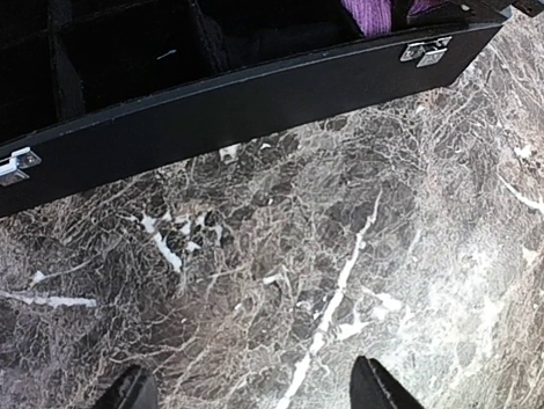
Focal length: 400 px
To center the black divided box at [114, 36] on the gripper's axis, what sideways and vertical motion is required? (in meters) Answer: 0.084 left, 0.068 up
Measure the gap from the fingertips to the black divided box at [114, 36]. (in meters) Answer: 0.212
